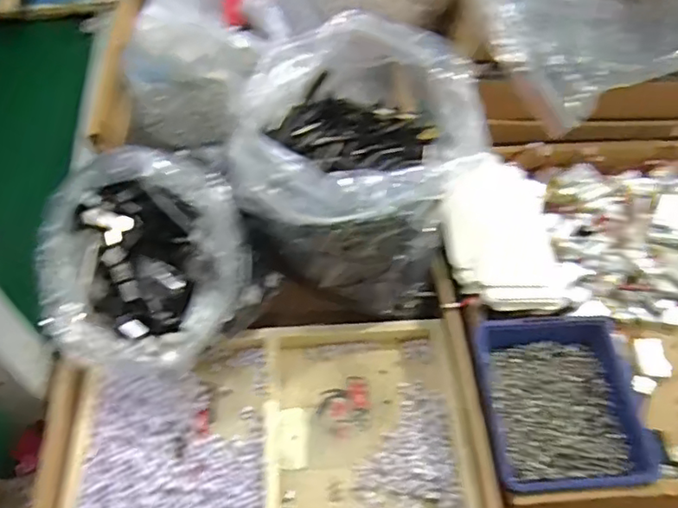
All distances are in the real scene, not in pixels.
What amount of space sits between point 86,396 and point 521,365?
381 millimetres

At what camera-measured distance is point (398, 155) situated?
56.1 cm

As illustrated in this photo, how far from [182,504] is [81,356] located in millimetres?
146

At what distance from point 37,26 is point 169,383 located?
641mm

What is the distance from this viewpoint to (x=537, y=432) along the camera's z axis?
1.631 feet

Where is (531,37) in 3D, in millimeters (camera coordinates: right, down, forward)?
(193, -217, 589)

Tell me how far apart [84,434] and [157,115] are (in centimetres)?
33.5

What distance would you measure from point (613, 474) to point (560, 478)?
0.041 metres

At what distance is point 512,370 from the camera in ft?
1.704

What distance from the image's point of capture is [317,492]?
49.6cm

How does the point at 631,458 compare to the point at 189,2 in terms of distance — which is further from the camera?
the point at 189,2

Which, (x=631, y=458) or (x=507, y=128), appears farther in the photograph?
(x=507, y=128)

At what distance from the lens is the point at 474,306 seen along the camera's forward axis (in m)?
0.538

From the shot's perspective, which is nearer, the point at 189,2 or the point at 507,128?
the point at 507,128

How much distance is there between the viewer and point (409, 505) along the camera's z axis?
0.484 m

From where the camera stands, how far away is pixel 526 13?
596mm

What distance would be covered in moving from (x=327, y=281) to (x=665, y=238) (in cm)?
35.4

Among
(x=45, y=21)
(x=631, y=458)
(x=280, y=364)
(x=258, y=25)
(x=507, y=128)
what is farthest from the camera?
(x=45, y=21)

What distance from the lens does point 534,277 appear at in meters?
0.561

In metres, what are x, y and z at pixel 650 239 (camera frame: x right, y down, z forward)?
(0.321, -0.015, 0.610)

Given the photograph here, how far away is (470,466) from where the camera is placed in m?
0.484

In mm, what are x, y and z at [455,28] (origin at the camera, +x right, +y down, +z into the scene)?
(137, -265, 692)

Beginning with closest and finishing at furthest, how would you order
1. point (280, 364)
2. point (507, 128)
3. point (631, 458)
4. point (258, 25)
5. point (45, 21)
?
point (631, 458), point (280, 364), point (507, 128), point (258, 25), point (45, 21)
